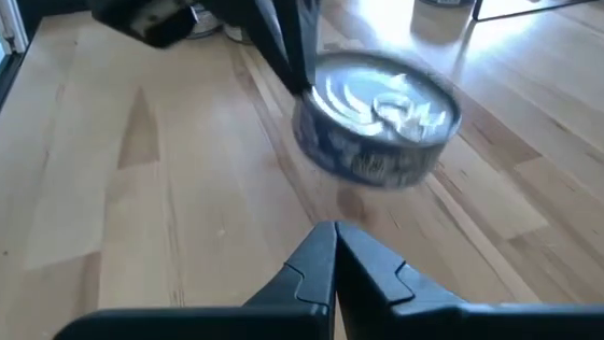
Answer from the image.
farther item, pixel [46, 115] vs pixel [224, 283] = pixel [46, 115]
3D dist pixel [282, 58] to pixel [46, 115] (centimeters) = 26
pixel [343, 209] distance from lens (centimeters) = 22
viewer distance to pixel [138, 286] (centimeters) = 19
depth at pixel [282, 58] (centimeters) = 16
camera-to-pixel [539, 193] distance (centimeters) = 23
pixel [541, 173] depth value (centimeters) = 24
